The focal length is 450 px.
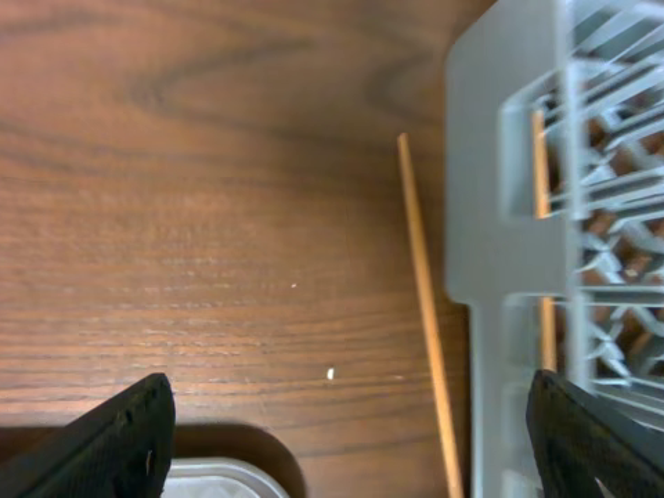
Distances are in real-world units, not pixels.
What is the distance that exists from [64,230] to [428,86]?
22.2 centimetres

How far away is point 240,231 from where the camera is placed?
24.8 cm

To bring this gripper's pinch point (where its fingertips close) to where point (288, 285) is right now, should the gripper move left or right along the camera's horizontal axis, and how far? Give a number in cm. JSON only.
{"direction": "left", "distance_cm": 2.6}

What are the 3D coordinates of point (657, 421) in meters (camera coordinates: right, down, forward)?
(0.199, 0.105, 0.268)

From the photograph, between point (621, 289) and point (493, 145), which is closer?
point (493, 145)

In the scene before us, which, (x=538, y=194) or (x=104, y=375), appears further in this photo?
(x=104, y=375)

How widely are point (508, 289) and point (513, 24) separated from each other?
13.4cm

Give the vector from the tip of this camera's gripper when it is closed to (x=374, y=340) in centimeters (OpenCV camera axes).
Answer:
(2.3, 1.8, 16.2)

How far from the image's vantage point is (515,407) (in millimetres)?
209

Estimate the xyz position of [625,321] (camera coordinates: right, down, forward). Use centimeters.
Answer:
(18.9, 4.6, 28.2)

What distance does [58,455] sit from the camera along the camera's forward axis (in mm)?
62

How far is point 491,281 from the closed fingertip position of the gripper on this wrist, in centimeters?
15.3

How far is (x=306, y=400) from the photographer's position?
247 millimetres

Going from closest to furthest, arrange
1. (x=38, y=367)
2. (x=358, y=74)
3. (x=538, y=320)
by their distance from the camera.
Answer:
(x=538, y=320)
(x=38, y=367)
(x=358, y=74)

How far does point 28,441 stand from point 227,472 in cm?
9.7

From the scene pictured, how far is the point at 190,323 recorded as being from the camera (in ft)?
0.784

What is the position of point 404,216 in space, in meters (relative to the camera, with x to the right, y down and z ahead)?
(0.043, -0.019, 0.267)

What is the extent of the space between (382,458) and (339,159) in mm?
172

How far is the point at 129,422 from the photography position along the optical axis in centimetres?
7.7

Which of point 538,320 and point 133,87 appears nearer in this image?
point 538,320

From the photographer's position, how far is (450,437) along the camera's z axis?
261 mm

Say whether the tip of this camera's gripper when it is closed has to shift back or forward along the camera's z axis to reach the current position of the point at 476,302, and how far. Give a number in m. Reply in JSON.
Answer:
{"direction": "forward", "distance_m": 0.140}

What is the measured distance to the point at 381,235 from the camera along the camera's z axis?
0.263 m

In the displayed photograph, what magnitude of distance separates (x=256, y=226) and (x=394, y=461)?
154 mm

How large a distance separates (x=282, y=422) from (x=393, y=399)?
0.209 ft

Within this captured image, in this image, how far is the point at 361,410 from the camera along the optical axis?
252mm

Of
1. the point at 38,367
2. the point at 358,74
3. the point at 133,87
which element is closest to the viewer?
the point at 38,367
